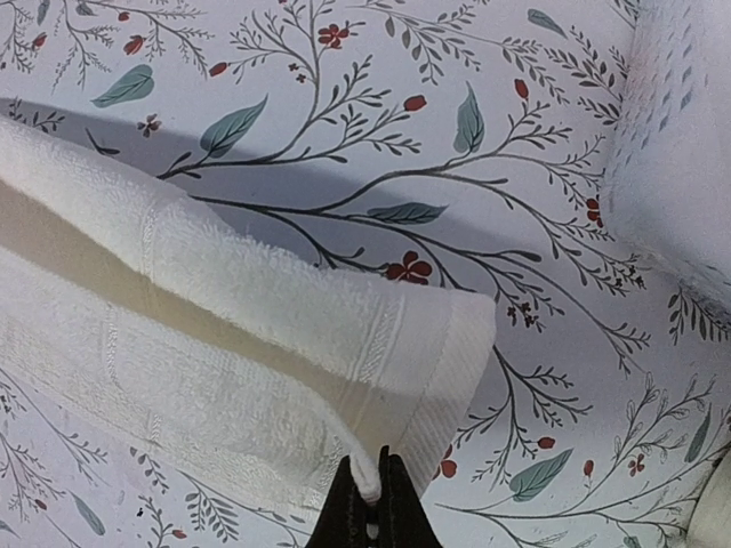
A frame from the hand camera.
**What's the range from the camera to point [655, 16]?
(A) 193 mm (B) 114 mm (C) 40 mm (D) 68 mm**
B

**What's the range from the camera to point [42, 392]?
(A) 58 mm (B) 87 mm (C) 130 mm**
C

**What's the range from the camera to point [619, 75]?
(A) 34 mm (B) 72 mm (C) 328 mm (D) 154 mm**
D

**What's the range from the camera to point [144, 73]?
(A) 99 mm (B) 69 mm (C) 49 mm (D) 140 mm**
D

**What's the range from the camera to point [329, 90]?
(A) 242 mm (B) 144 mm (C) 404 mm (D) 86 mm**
B

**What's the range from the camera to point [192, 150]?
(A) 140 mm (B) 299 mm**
A

